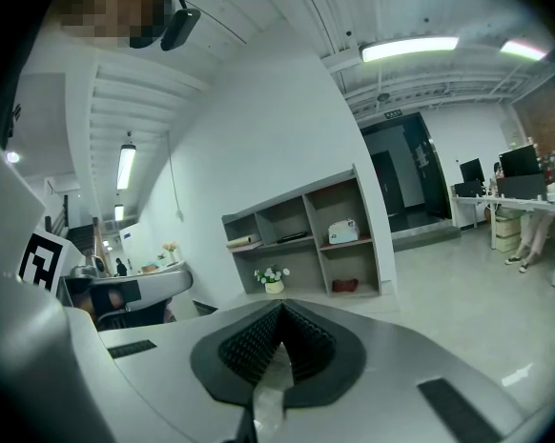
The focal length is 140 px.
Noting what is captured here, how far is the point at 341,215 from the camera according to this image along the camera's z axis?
26.71 inches

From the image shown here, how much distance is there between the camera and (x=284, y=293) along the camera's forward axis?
0.835m

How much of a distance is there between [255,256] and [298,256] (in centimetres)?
34.3

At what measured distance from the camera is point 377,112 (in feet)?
6.468

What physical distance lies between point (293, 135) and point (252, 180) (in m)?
0.379

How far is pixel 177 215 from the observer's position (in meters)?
1.553

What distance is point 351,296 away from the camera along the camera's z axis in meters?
0.582

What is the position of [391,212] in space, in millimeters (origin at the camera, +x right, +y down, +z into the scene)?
(2672, -224, 2813)

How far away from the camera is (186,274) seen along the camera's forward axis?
145 mm

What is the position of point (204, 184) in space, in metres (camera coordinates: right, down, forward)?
(-0.654, -0.335, 1.203)

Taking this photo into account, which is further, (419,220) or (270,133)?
(419,220)

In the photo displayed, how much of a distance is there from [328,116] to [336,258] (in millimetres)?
765

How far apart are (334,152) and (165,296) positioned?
795 millimetres

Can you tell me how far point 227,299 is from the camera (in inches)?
50.69

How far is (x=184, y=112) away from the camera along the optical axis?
132.0 centimetres

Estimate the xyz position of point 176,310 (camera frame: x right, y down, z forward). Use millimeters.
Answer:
(-1123, 962, 1248)

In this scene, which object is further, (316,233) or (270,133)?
(270,133)

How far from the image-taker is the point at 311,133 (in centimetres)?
69.9

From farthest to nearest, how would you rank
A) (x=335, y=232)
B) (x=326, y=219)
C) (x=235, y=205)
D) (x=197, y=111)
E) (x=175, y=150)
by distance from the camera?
(x=175, y=150), (x=197, y=111), (x=235, y=205), (x=326, y=219), (x=335, y=232)

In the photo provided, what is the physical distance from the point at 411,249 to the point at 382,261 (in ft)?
8.293

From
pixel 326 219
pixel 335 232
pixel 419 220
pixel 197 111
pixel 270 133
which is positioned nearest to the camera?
pixel 335 232

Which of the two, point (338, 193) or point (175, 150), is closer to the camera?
point (338, 193)

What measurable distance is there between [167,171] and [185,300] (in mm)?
1649
